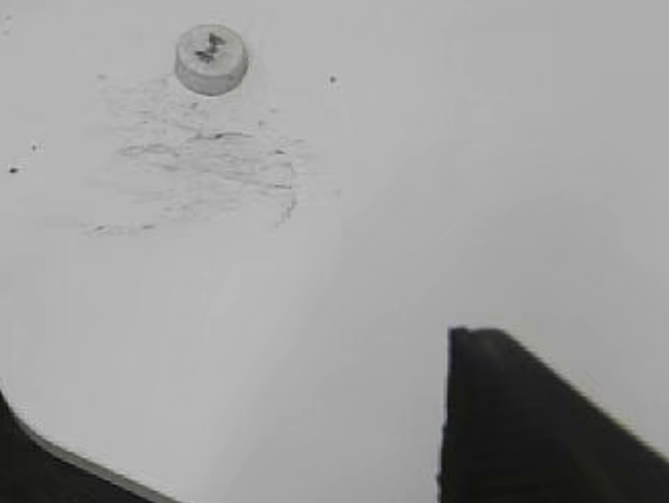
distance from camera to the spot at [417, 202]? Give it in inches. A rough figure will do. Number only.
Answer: 16
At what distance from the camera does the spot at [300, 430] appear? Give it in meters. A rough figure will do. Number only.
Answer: 0.36
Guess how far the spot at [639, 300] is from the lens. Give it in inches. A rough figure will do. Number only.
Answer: 16
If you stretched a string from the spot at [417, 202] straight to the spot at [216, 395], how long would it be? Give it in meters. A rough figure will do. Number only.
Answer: 0.11
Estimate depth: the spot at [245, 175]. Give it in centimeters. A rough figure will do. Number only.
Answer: 40
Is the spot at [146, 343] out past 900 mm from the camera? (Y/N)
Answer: N
